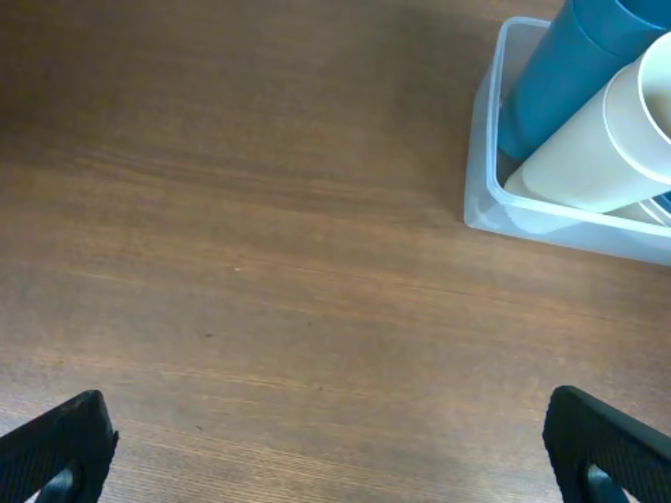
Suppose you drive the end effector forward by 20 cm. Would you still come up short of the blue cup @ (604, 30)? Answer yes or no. Yes.
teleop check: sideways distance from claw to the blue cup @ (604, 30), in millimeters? 181 mm right or so.
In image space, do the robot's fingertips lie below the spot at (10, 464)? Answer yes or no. No.
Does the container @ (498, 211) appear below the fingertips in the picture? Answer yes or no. No.
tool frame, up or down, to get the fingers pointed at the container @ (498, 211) It's down in the gripper's frame.
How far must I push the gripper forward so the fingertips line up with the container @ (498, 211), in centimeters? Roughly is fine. Estimated 29 cm.
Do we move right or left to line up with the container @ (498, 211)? That's right.
